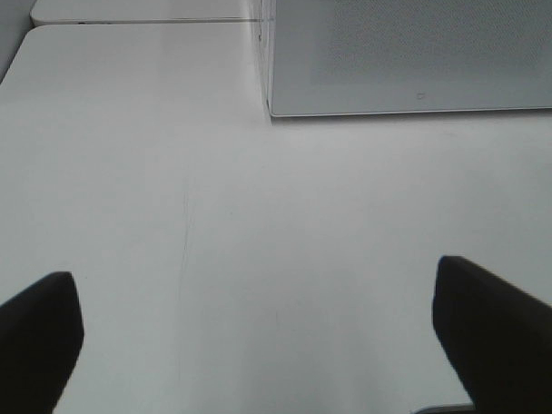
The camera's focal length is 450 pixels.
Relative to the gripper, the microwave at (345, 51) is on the right.
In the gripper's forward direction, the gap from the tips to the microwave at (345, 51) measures 38 centimeters.
